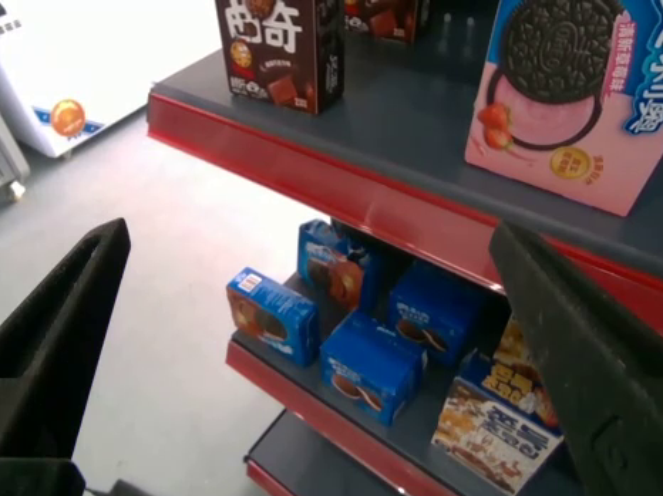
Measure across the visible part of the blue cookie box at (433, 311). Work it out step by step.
Actual size ≈ 11.4 cm
Edges: (392, 291), (472, 331)
Size in pixels = √((472 - 392)² + (331 - 291)²) = 89 px
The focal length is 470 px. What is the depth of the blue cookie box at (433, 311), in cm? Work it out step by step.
Distance = focal length × actual size / size in pixels = 470 × 11.4 / 89 = 60.2 cm
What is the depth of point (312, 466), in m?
0.89
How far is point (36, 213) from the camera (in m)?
1.75
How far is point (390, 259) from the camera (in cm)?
68.8
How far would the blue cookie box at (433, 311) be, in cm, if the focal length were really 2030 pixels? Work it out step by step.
Distance = focal length × actual size / size in pixels = 2030 × 11.4 / 89 = 260.0 cm
